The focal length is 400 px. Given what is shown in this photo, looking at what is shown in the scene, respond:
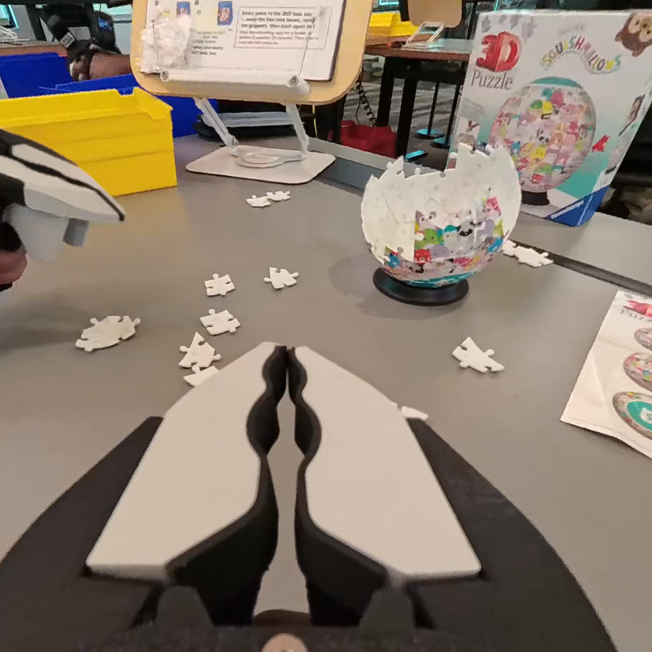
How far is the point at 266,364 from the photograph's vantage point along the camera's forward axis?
11.2 centimetres

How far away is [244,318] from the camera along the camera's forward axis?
35.8 cm

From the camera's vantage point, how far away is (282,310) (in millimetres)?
372

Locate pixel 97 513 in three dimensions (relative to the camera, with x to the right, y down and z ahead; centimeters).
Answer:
(-4.1, 3.3, 6.3)

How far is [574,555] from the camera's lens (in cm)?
20.0

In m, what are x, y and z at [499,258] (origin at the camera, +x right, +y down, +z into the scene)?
(0.180, -0.065, 0.469)

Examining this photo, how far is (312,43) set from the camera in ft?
1.875

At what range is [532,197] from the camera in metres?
0.568

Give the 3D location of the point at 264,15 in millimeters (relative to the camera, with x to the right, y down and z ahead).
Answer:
(-88, -394, 583)

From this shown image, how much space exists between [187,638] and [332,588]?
3.1 centimetres

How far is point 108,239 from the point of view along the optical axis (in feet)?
1.587

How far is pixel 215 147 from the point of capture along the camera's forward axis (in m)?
0.829

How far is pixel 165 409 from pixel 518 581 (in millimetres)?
250

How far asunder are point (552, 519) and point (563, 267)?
312mm

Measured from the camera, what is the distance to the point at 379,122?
10.277ft
